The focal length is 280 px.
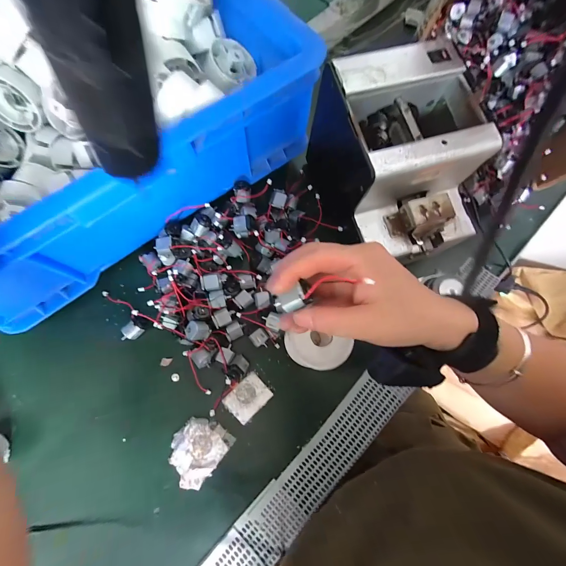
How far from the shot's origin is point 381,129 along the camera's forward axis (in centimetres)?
30.8

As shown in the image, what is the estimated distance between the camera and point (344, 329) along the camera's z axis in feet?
0.606

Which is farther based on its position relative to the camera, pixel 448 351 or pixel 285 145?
pixel 285 145

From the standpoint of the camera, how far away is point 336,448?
309 millimetres

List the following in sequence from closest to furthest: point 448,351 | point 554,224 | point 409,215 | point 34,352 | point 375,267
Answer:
point 375,267 → point 448,351 → point 409,215 → point 34,352 → point 554,224

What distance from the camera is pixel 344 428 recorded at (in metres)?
0.316

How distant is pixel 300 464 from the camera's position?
1.002ft

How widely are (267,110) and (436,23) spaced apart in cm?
34.4

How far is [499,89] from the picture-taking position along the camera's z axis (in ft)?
1.265

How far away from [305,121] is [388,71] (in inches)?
3.99

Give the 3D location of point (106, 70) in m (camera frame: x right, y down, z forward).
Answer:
(-0.056, -0.067, 0.088)

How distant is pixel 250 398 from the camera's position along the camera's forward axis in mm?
317

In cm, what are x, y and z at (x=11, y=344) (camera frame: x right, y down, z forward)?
(-29.7, 6.7, 30.6)

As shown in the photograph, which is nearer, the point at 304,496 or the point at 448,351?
the point at 448,351

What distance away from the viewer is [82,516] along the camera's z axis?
299mm

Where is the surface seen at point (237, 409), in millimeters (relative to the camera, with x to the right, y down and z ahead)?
(-51, 141, 314)

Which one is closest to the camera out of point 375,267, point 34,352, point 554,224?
point 375,267

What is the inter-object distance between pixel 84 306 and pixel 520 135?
0.619 m

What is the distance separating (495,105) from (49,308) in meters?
0.643

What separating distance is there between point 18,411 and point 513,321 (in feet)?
3.385

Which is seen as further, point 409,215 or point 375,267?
point 409,215

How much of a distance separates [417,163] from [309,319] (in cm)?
16.2

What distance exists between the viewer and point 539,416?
0.953 ft
